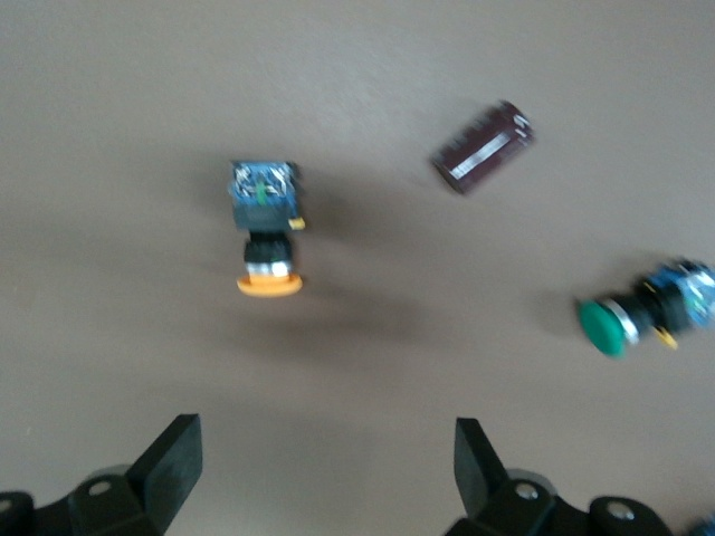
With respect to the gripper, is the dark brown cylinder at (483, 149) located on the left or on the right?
right
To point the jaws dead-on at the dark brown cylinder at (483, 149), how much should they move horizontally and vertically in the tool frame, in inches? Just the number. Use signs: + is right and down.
[3.2, -4.6]
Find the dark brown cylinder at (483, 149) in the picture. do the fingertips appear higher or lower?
lower
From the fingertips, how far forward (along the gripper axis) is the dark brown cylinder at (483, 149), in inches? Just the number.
3.5
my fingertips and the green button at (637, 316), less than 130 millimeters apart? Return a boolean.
false
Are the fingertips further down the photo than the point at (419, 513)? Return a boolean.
false
